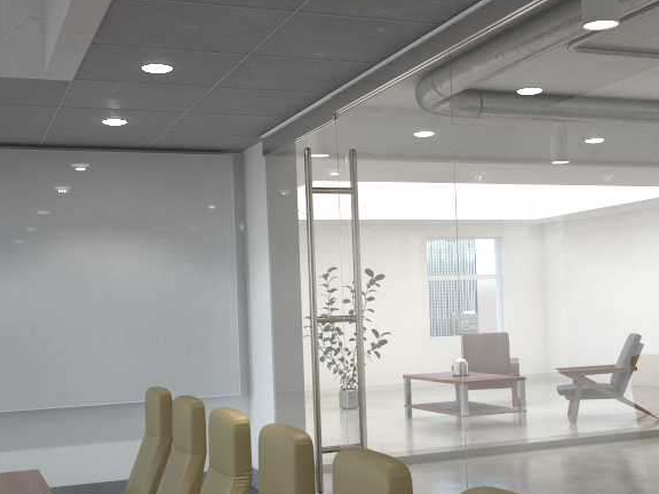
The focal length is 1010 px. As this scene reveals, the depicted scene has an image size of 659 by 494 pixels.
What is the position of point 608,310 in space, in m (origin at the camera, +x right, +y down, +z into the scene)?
(1.29, 0.29, 4.62)

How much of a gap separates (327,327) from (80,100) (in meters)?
2.62

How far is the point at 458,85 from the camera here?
604 cm

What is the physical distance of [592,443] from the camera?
15.6ft

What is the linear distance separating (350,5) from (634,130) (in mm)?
1968

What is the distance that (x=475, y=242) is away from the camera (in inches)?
230

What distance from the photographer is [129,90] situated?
25.5 ft

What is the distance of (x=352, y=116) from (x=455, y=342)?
7.53 ft

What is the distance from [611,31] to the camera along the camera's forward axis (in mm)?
4588

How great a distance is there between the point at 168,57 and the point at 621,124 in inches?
133

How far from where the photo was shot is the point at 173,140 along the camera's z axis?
9.97 metres

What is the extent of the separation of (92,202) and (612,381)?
21.9 feet

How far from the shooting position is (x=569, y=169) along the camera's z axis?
492 cm

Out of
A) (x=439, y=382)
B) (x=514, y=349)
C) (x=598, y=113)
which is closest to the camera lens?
(x=598, y=113)

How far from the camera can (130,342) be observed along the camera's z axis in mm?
10132

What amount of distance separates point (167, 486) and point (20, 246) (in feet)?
17.6

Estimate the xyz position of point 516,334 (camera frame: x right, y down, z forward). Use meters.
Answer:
(1.01, 0.47, 5.42)

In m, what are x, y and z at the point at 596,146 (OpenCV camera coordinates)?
(1.26, -0.47, 4.70)

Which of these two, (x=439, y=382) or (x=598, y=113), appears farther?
(x=439, y=382)

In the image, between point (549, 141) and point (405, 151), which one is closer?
point (549, 141)

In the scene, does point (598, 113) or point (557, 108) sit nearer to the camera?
point (598, 113)

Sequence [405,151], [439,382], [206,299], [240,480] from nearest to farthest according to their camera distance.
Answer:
[240,480]
[439,382]
[405,151]
[206,299]

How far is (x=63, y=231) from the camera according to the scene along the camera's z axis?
10001 mm
